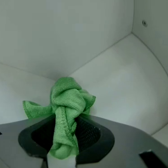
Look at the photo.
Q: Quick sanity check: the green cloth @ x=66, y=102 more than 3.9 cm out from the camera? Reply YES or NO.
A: YES
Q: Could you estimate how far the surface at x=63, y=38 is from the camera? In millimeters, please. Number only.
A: 104
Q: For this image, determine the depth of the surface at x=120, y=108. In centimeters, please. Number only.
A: 16.2
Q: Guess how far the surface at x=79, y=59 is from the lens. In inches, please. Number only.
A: 7.0
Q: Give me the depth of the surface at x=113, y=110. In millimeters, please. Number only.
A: 168
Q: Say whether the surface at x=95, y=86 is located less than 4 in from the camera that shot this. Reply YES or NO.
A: NO
